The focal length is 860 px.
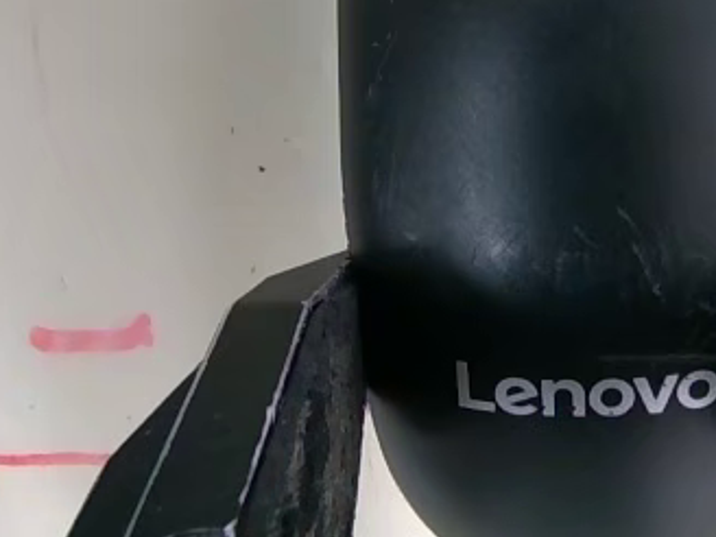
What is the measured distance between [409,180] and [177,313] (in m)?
0.06

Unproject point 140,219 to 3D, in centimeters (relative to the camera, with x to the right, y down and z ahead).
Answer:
(-3.5, -0.8, 14.4)

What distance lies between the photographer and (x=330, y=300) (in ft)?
0.30

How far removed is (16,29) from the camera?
0.470 ft

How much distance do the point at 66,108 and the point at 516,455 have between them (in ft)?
0.31

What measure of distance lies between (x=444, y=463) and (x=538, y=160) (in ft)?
0.12

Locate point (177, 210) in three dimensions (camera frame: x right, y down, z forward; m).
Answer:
(-0.028, -0.010, 0.142)

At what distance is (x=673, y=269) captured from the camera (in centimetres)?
8.3

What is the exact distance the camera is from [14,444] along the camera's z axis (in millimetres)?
158

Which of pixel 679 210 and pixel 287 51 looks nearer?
pixel 679 210

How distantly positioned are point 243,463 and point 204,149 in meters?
0.08

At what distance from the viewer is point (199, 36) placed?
13.5 cm

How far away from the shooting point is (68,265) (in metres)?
0.15

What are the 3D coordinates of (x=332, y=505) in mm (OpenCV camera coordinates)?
(-2, 24, 88)

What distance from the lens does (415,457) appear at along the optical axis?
10.1cm

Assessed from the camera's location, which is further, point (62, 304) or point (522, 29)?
point (62, 304)

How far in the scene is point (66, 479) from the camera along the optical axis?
0.16 m

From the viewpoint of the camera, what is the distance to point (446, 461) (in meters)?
0.10

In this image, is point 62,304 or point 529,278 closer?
point 529,278

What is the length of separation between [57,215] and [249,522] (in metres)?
0.10
